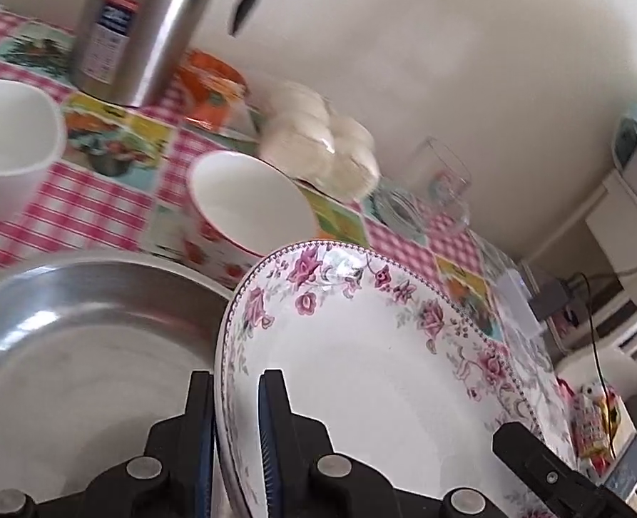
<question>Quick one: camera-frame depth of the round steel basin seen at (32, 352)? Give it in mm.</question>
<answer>180 mm</answer>
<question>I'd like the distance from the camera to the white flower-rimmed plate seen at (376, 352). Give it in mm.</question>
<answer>202 mm</answer>
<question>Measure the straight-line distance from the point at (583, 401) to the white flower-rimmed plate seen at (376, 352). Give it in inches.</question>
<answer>24.9 in</answer>
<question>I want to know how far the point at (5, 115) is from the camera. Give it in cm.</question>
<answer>25.6 cm</answer>
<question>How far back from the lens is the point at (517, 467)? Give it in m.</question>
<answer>0.166 m</answer>
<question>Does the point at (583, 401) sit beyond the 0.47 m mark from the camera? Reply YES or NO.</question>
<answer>YES</answer>
